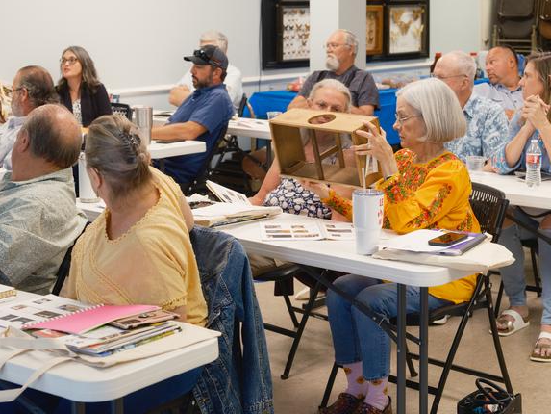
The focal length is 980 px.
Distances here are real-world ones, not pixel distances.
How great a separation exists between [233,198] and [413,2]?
7.55 metres

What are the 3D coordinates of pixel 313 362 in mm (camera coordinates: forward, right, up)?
(4363, 167, -692)

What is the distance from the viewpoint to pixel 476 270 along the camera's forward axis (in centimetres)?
297

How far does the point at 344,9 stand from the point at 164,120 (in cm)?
174

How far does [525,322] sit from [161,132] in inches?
99.5

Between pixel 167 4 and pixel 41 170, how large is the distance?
577 cm

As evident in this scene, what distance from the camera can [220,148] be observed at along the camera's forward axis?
7881mm

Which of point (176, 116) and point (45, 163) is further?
point (176, 116)

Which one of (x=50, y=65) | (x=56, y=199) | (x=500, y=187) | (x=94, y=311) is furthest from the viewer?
(x=50, y=65)

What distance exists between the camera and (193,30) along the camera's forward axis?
8909 millimetres

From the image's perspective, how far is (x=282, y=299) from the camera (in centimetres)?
540

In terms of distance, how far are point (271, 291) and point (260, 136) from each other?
1.38 m

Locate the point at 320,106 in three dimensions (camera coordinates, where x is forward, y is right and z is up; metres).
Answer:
(4.33, 0.20, 0.45)

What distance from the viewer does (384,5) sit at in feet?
35.0

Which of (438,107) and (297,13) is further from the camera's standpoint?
(297,13)

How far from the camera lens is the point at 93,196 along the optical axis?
4.11m

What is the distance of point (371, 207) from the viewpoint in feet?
10.4

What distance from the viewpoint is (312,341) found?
4.65 m

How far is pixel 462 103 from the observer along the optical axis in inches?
212

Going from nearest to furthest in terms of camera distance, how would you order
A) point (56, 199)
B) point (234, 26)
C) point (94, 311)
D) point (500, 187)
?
1. point (94, 311)
2. point (56, 199)
3. point (500, 187)
4. point (234, 26)

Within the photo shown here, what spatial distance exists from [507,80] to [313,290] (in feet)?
9.55

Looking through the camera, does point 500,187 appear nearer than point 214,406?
No

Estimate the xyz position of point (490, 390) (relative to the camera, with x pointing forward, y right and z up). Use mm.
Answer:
(3344, 737, -626)
